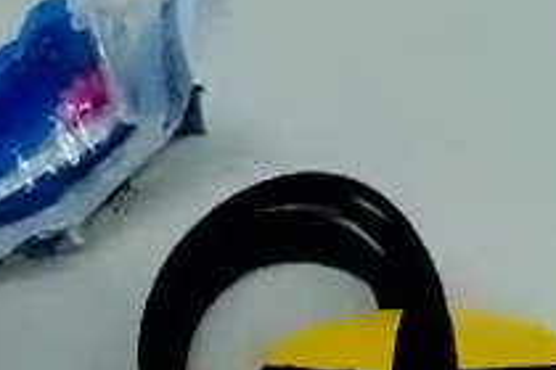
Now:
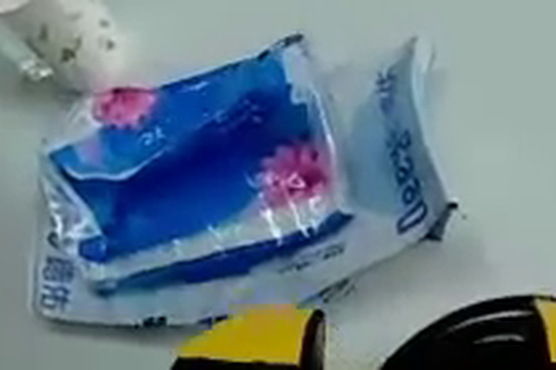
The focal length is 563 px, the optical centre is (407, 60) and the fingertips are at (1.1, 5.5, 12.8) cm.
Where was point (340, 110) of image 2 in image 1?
[129, 36]
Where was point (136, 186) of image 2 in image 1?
out of view
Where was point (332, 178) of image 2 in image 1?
[113, 93]
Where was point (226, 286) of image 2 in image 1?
[38, 216]
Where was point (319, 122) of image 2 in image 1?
[97, 44]
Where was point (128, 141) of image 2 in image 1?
out of view
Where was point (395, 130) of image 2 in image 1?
[165, 40]
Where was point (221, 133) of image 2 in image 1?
[22, 71]
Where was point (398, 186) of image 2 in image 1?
[166, 88]
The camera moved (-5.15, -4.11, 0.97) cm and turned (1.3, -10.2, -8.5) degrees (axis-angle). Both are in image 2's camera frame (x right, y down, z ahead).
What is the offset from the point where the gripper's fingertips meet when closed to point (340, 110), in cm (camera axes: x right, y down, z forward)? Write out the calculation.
Match in image 1: (129, 36)
Lens distortion: too large to triangulate
Depth by eye ≈ 24.4 cm
Right of the camera = (x - centre x) * depth / focal length = (340 - 407) * 24.4 / 563 = -2.9 cm
Down from the camera = (y - centre y) * depth / focal length = (110 - 60) * 24.4 / 563 = 2.2 cm
From the fingertips = (right, down, depth) - fingertips = (-2.9, 2.2, 24.4) - (1.1, 5.5, 12.8) = (-4.0, -3.3, 11.6) cm
Between the fingers? no
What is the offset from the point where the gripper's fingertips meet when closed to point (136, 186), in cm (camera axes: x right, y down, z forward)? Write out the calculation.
Match in image 1: out of view, so can't triangulate
Depth by eye ≈ 21.6 cm
Right of the camera ≈ -11.6 cm
Down from the camera ≈ 5.4 cm
From the fingertips = (right, down, depth) - fingertips = (-11.6, 5.4, 21.6) - (1.1, 5.5, 12.8) = (-12.7, -0.1, 8.8) cm
Between the fingers? no
